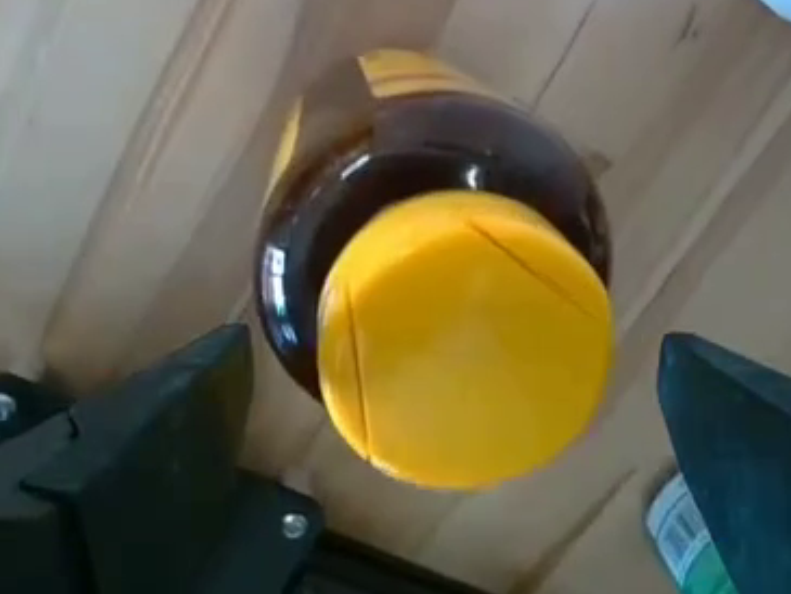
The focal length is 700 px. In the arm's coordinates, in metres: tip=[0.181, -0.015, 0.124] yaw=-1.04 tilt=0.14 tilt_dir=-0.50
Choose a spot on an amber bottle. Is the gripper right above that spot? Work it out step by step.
Amber bottle: pixel (432, 317)
Where the gripper would land: (468, 367)
Offset right in the picture ≈ -0.006 m
Offset up in the picture ≈ 0.011 m
Picture right, in the arm's axes = (cos(yaw), sin(yaw)) = (cos(-1.04), sin(-1.04)) = (0.506, -0.862)
Picture up, in the arm's axes = (-sin(yaw), cos(yaw)) = (0.862, 0.506)
Move = offset right * picture right + offset up * picture up = -0.006 * (0.506, -0.862) + 0.011 * (0.862, 0.506) = (0.006, 0.011) m
New position = tip + move = (0.181, -0.015) + (0.006, 0.011) = (0.187, -0.004) m
Length of the move = sqrt(0.006^2 + 0.011^2) = 0.013 m
Lined up (within 0.02 m)? 0.013 < 0.02, so yes
